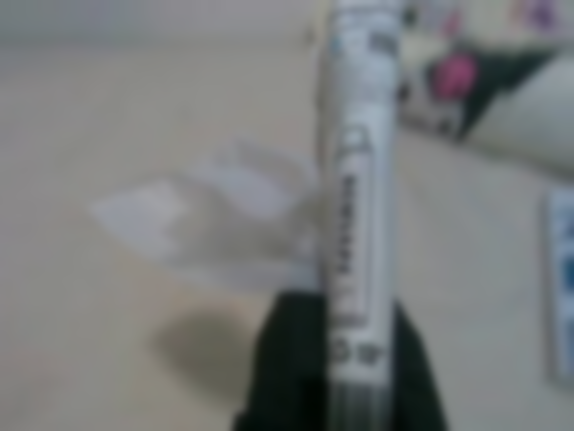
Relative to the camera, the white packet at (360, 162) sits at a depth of 78 mm.
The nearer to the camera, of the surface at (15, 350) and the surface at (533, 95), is the surface at (15, 350).
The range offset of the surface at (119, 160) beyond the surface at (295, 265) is 278 mm.
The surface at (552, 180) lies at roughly 322 mm from the camera.
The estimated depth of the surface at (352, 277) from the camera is 68 mm.
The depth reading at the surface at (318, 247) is 82 mm.
